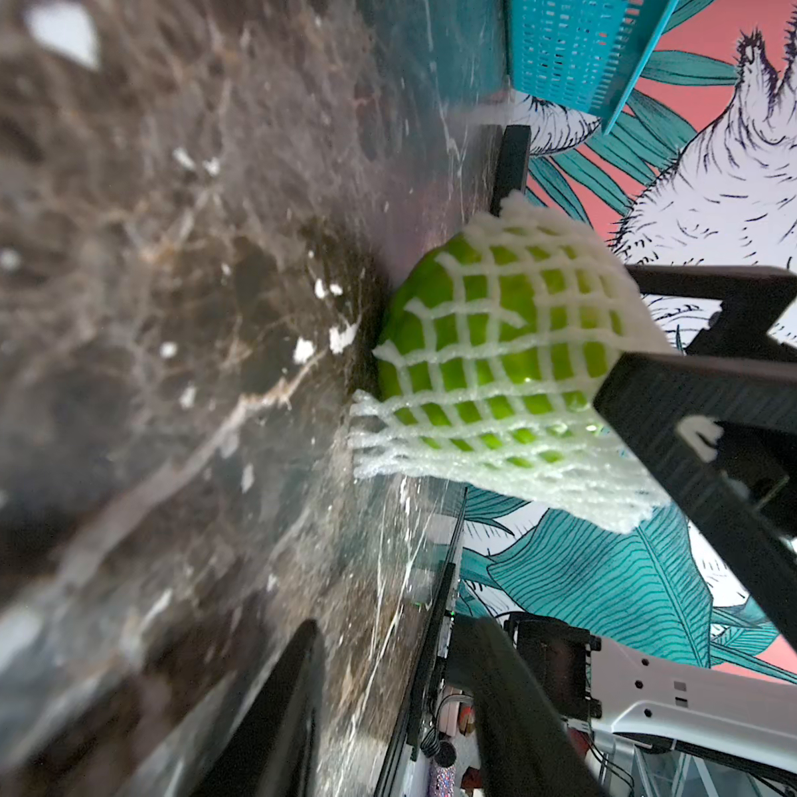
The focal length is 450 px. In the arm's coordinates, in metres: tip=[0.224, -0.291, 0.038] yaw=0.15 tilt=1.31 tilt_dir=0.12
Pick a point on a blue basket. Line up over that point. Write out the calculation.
Blue basket: at (581, 45)
Where the gripper would land: (284, 611)
Gap right in the picture ≈ 0.386 m
Gap up in the picture ≈ 0.142 m
Picture right, in the arm's axes = (cos(yaw), sin(yaw)) = (cos(0.15), sin(0.15)) = (0.989, 0.149)
Picture up, in the arm's axes = (-sin(yaw), cos(yaw)) = (-0.149, 0.989)
Move = gap right × picture right + gap up × picture up = 0.386 × (0.989, 0.149) + 0.142 × (-0.149, 0.989) = (0.361, 0.198) m
Goal = tip + move = (0.224, -0.291) + (0.361, 0.198) = (0.585, -0.093) m
Length of the move = √(0.361² + 0.198²) = 0.412 m
Lined up before the move (within 0.02 m)? 0.412 ≥ 0.02, so no
